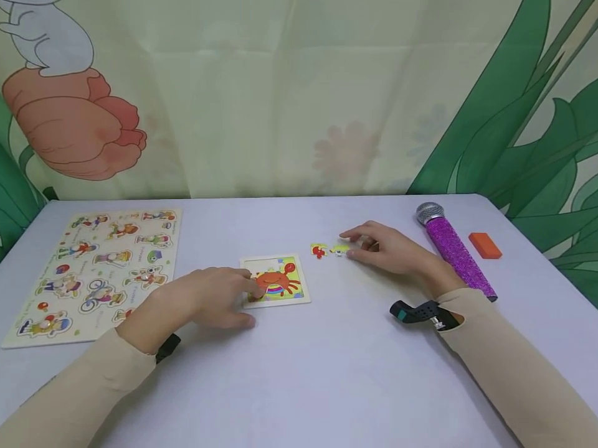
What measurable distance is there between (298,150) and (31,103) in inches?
18.97

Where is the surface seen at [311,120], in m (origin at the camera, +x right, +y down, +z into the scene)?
(0.024, -0.222, 0.573)

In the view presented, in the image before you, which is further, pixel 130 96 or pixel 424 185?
pixel 424 185

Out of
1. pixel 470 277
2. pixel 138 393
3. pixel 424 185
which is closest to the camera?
pixel 138 393

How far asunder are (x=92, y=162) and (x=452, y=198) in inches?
31.28

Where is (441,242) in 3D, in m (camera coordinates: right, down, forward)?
(0.260, 0.039, 0.571)

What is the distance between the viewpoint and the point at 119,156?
561mm

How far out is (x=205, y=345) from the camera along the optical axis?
1.315 ft

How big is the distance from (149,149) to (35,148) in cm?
20.4

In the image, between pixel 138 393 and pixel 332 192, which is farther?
pixel 332 192

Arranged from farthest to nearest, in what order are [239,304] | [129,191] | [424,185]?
[424,185], [129,191], [239,304]

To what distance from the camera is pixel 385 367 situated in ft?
1.331

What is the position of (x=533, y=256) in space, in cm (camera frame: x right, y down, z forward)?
(43.3, 6.7, 59.7)

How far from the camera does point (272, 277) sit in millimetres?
499

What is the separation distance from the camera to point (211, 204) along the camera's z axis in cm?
62.2

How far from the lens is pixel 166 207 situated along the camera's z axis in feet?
1.978

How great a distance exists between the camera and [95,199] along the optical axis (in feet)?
2.018

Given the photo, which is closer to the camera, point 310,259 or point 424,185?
point 310,259

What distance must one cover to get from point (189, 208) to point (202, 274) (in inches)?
11.12

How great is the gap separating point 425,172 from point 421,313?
1.333ft

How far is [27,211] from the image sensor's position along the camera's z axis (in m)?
0.524

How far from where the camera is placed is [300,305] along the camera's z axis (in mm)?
470

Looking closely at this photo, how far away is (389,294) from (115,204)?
585 millimetres
